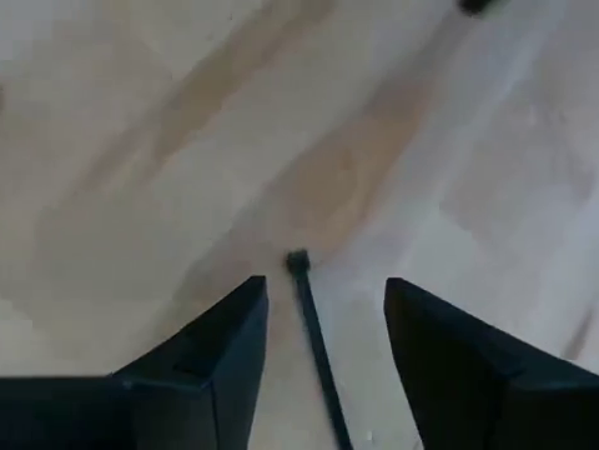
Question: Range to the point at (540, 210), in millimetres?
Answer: The camera is 142 mm from the point at (540, 210).

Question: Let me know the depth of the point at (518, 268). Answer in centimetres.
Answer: Close to 13 cm.

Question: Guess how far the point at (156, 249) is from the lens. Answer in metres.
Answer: I'd say 0.12 m.

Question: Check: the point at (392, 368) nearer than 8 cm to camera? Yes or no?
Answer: no

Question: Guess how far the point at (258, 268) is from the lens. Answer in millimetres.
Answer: 122 mm.

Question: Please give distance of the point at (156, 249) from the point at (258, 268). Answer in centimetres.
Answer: My estimate is 3 cm.

